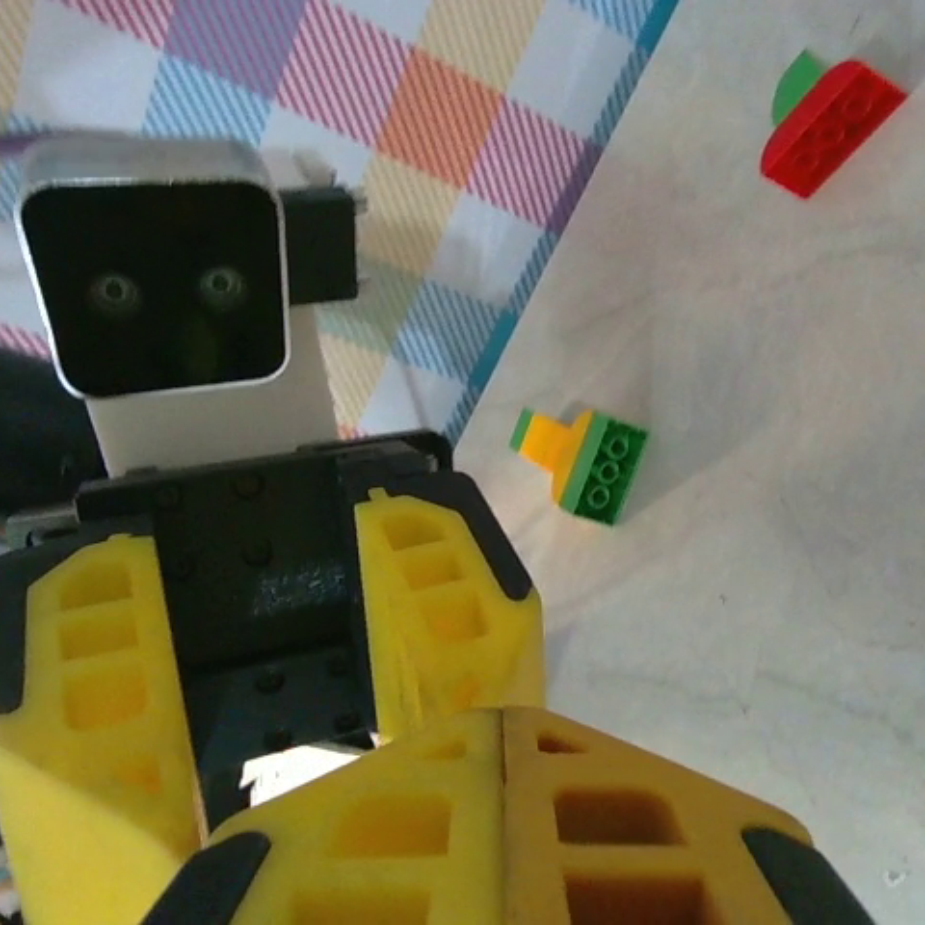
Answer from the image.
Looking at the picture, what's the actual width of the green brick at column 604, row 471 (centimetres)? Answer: 3.8 centimetres
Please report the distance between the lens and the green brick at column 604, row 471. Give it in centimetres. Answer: 46.8 centimetres
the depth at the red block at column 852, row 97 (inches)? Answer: 13.9 inches
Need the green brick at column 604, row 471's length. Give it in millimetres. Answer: 62 millimetres
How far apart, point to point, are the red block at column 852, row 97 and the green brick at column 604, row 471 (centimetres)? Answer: 23.4 centimetres
